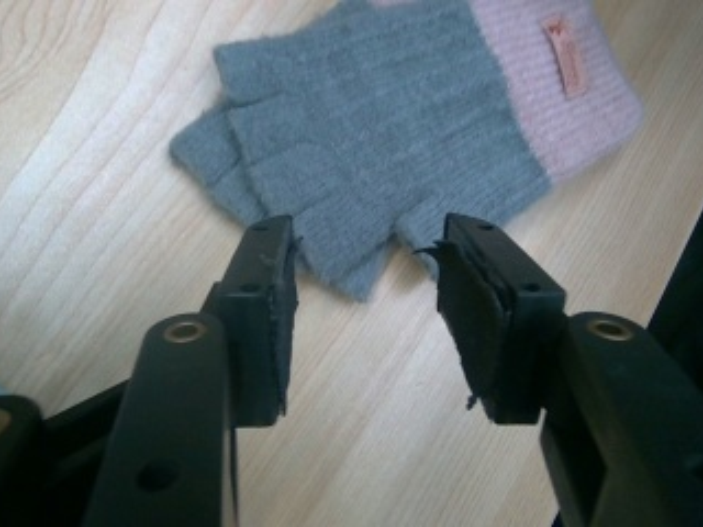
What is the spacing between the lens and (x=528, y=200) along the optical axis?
0.19 meters

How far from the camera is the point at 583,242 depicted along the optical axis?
20.9 centimetres

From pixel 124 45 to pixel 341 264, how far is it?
12.1cm

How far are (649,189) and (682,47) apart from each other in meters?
0.09

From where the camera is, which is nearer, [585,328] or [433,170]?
[585,328]

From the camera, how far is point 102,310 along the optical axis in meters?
0.16

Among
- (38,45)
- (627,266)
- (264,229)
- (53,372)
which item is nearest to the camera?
(264,229)

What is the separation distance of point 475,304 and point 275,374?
37 millimetres

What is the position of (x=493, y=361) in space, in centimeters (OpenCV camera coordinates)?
(2.3, 1.6, 7.9)

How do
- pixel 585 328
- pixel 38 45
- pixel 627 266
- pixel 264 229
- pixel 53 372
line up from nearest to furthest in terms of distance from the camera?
pixel 585 328 < pixel 264 229 < pixel 53 372 < pixel 38 45 < pixel 627 266

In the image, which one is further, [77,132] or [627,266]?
[627,266]

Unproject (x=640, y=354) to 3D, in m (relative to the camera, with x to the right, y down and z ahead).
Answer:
(0.040, 0.013, 0.067)

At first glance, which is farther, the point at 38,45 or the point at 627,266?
the point at 627,266

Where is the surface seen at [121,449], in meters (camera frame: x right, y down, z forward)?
(-0.025, 0.021, 0.051)

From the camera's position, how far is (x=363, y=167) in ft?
0.62

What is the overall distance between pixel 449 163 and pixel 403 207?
1.01 inches

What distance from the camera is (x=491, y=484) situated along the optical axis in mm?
179

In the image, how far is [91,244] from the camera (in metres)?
0.16

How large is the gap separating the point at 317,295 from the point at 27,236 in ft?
0.34

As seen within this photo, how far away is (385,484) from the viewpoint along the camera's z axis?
17.0cm

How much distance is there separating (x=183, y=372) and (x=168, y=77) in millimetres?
155

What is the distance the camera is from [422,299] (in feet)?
0.61

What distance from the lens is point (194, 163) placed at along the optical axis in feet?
0.57
